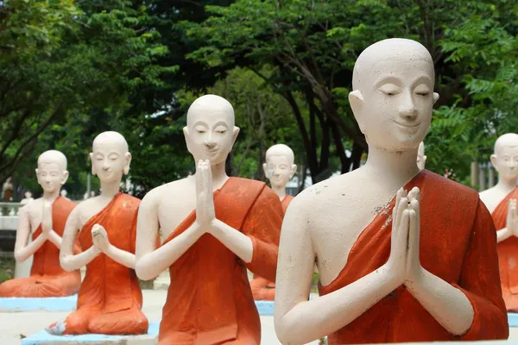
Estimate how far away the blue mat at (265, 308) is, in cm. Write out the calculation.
Edge pixels: (255, 303), (274, 303)
Physical size ≈ 23.1 cm
Apparent size = 274 - 255 = 19 px
Focal length ≈ 1390 px
Distance from the camera = focal length · physical size / apparent size = 1390 · 23.1 / 19 = 1689.9 cm
